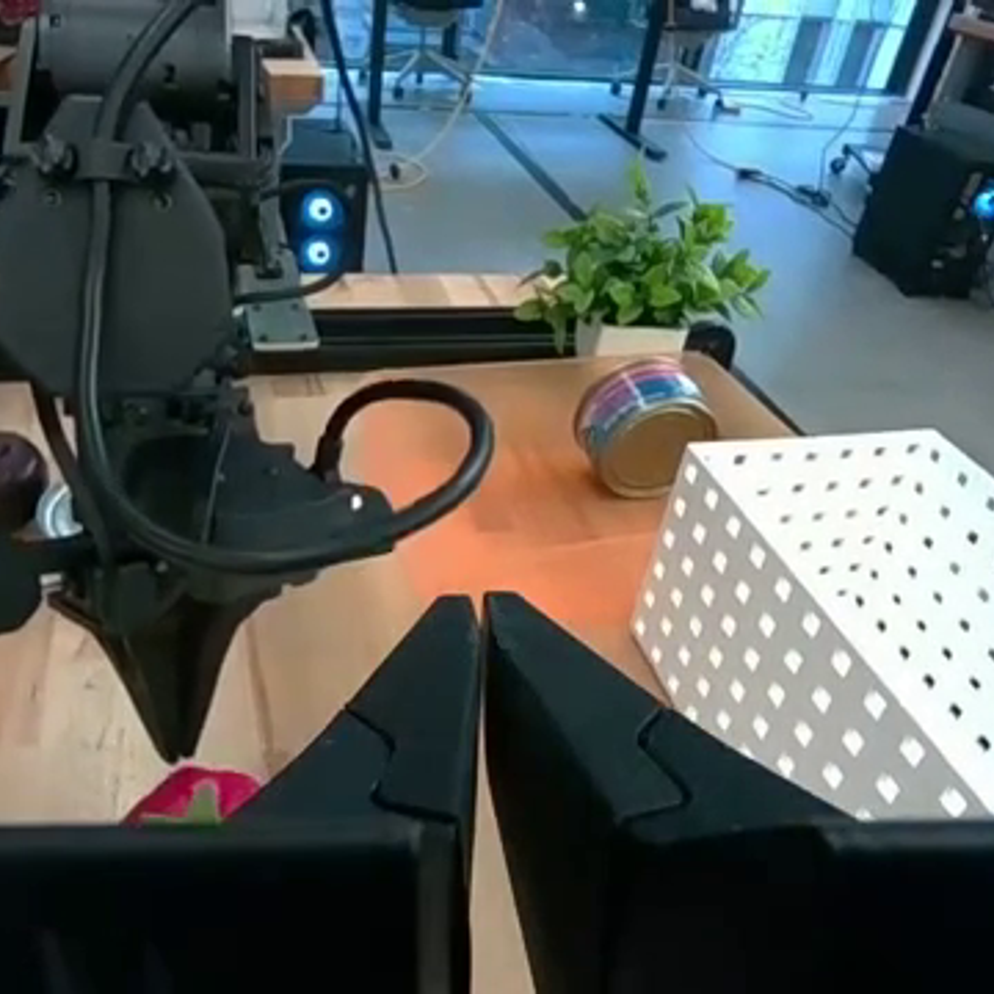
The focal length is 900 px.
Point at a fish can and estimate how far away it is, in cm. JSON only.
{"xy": [644, 415], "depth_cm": 54.9}
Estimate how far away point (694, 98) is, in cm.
488.5
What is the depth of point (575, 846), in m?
0.07
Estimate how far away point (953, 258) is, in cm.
310.7
